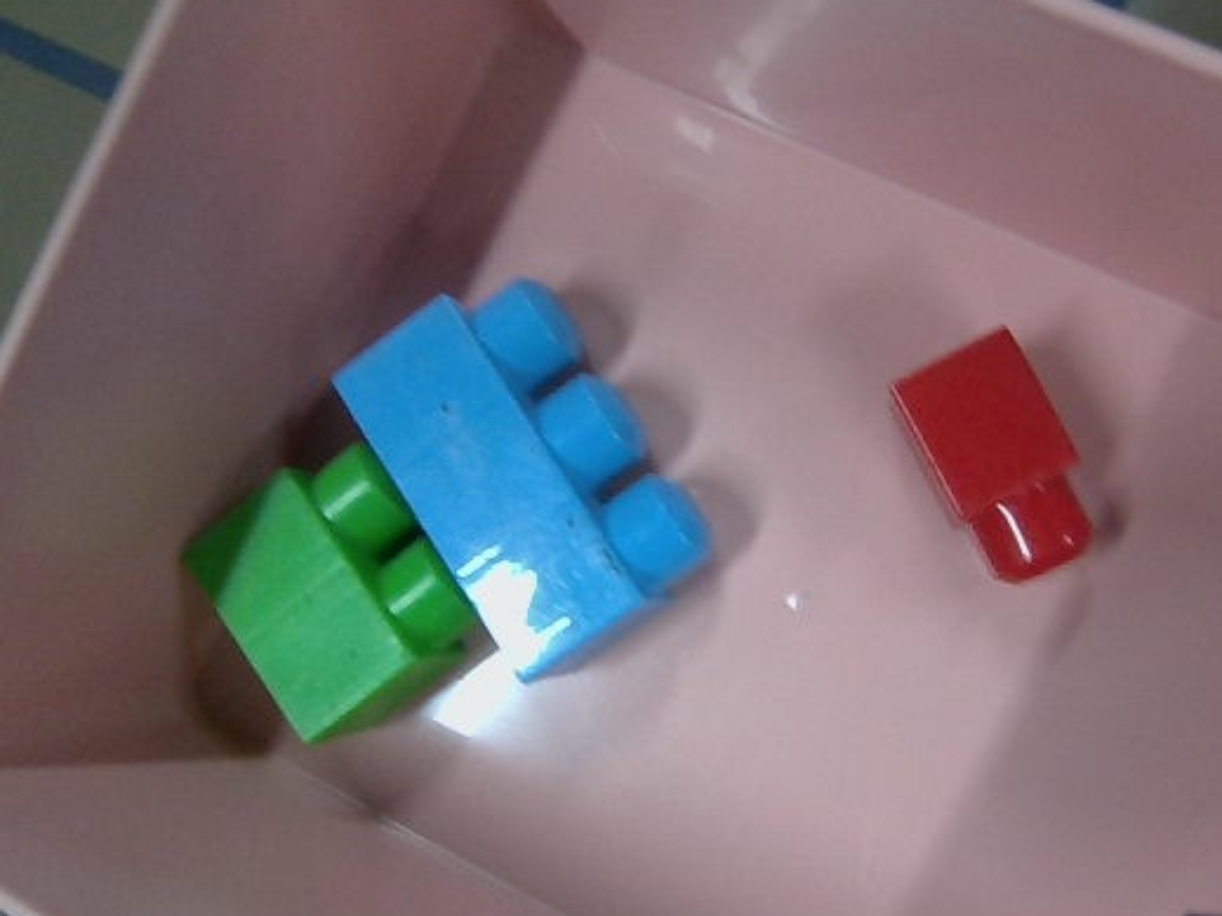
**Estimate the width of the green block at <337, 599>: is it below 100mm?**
Yes.

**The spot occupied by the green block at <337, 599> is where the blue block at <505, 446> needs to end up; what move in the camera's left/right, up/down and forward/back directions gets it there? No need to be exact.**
44mm left; 39mm down; 6mm forward.

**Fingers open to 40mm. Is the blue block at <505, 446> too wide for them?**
Yes.

